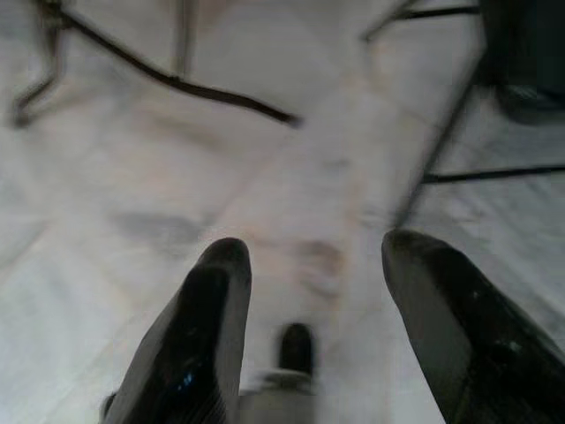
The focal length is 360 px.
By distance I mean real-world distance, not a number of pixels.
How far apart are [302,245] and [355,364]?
0.752ft

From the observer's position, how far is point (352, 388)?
2.027ft

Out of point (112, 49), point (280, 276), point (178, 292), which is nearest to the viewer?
point (178, 292)

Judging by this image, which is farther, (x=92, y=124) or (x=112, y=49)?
(x=92, y=124)

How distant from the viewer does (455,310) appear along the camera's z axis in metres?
0.06

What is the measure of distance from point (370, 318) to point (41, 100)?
85.6 centimetres

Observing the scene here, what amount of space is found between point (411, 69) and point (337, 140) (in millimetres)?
232

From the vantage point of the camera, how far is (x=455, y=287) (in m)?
0.07

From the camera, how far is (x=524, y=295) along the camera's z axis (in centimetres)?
63.7

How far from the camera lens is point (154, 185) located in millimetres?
746

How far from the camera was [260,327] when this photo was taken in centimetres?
64.6

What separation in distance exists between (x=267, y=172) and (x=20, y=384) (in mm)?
602

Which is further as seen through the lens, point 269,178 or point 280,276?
point 269,178

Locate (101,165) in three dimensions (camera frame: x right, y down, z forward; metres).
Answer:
(-0.392, -0.099, 0.767)

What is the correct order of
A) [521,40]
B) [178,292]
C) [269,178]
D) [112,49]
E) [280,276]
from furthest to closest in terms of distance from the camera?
[269,178]
[280,276]
[112,49]
[521,40]
[178,292]

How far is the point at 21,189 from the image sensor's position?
2.538 feet

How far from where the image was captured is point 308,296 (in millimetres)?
655

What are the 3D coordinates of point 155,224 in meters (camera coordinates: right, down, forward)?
(-0.258, 0.027, 0.720)

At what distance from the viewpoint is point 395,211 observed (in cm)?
69.2

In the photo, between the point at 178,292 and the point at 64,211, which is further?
the point at 64,211

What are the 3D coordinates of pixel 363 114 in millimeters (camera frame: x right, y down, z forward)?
(170, -206, 759)

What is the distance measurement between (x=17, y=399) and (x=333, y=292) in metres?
0.60

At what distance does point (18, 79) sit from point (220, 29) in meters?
0.49
